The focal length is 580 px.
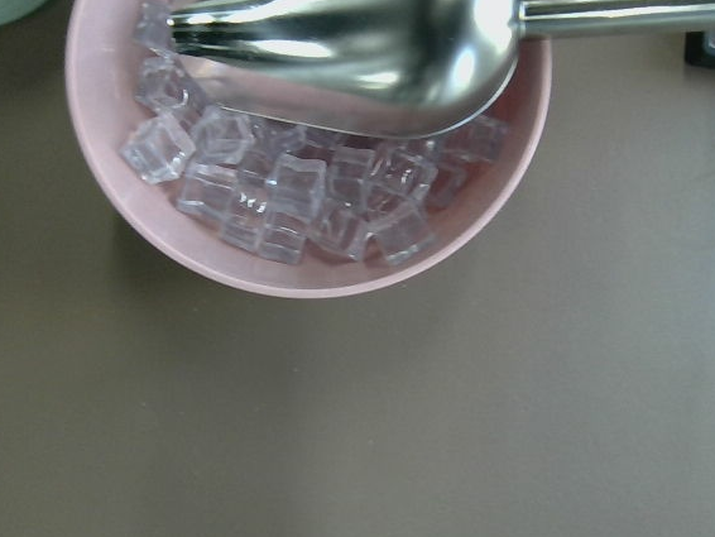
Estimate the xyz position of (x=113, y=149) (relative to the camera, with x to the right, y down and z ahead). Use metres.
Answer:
(-0.104, -0.051, 0.251)

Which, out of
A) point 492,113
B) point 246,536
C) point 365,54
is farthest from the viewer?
point 246,536

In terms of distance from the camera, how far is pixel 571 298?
334mm

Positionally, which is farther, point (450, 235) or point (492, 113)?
point (492, 113)

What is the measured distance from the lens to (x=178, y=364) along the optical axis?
326 millimetres

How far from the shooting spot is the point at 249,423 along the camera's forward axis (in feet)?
1.067

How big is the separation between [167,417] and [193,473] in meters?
0.034

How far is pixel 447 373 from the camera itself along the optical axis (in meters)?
0.329

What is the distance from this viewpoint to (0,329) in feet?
1.068

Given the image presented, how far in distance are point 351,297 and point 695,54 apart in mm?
250

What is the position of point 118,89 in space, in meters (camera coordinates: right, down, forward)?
(-0.109, -0.082, 0.268)

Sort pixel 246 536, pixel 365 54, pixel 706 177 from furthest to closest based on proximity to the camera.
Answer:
pixel 706 177 > pixel 246 536 > pixel 365 54

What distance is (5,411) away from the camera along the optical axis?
0.322 meters

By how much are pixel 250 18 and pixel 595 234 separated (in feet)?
0.733

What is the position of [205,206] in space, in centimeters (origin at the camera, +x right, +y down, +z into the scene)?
(-7.4, -3.0, 28.6)

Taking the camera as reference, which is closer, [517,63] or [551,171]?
[517,63]

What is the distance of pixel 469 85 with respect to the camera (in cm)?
23.3

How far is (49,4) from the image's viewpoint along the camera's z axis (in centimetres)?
33.9

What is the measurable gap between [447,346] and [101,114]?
0.210m

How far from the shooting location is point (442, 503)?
324mm

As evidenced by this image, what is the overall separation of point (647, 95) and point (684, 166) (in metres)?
0.047

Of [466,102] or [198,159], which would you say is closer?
[466,102]

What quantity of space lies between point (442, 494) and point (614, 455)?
0.327 feet
